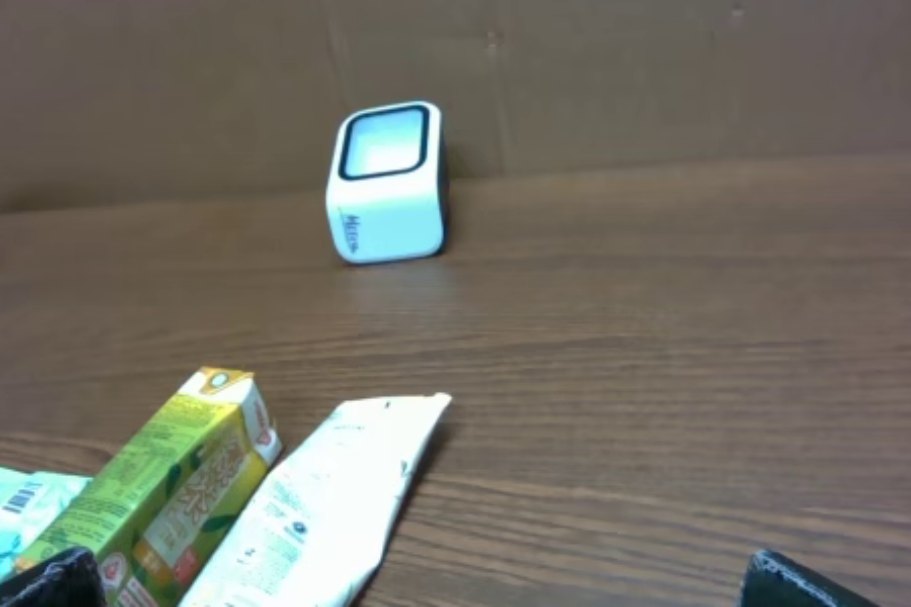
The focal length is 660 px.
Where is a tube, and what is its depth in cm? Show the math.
Position in the image: (294, 561)
Opposite edges: (237, 523), (350, 601)
Size in pixels = √((350 - 237)² + (601 - 523)²) = 137 px
True size ≈ 5.8 cm
Depth = focal length · true size / size in pixels = 660 · 5.8 / 137 = 27.9 cm
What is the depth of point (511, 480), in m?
0.324
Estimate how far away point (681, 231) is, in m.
0.484
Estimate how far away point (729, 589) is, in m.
0.257
